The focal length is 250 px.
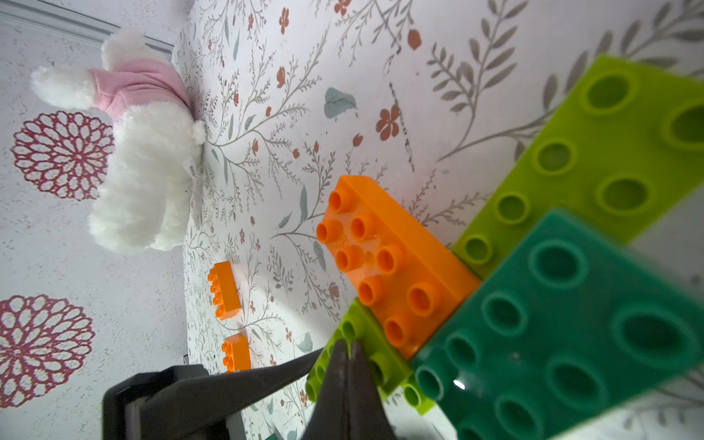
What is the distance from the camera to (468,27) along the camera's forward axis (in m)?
0.100

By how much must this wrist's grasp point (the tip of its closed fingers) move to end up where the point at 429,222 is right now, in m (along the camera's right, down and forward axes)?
(0.038, -0.048, 0.023)

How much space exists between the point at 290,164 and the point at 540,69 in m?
0.168

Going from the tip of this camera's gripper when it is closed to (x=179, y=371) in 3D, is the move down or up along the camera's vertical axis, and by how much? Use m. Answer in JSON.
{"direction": "down", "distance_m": 0.018}

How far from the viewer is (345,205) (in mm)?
99

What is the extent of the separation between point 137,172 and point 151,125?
0.066 m

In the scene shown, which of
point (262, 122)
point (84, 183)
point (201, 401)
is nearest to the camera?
point (201, 401)

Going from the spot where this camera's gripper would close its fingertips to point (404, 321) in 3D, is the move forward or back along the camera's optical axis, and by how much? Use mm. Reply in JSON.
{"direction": "back", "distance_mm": 17}

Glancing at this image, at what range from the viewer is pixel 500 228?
70 millimetres

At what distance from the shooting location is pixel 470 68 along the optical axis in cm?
10.1

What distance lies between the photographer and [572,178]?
58mm

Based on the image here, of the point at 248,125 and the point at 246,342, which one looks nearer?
the point at 248,125

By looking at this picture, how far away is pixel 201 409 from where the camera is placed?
10.5 cm

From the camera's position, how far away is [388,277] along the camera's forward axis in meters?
0.087

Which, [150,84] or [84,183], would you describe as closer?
[150,84]

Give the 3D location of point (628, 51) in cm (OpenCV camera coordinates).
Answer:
(8.0, -4.3, 7.0)

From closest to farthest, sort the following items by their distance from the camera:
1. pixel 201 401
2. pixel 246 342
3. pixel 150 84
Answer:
pixel 201 401 < pixel 246 342 < pixel 150 84

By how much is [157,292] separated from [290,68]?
69.1 cm

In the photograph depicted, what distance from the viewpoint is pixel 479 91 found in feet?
0.324

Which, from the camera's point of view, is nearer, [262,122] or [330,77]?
[330,77]

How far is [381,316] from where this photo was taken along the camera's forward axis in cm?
8.8

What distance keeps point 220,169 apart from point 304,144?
0.210m

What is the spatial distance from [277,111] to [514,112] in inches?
7.28

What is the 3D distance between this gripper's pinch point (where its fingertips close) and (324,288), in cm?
9.0

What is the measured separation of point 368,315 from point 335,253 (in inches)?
1.09

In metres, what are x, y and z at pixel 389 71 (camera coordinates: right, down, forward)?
(0.021, -0.070, 0.129)

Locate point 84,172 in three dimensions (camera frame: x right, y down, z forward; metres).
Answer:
(-0.572, -0.087, 0.530)
